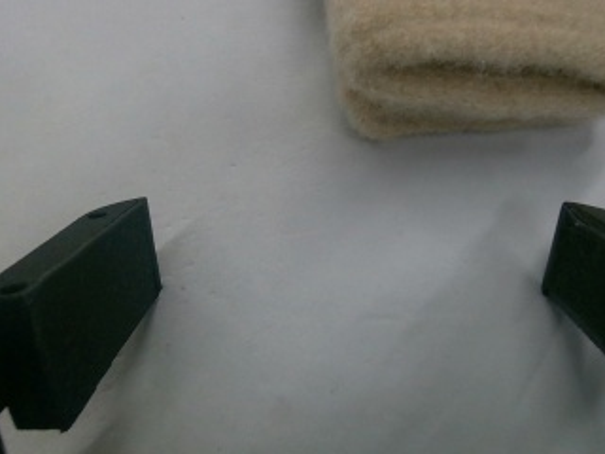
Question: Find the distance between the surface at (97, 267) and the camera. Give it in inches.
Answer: 3 in

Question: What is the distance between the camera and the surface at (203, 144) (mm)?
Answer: 117 mm

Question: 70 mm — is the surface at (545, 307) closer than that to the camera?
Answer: no

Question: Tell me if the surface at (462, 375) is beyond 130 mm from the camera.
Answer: no

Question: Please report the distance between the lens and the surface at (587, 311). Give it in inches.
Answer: 3 in

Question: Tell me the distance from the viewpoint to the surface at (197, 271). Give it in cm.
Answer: 10 cm

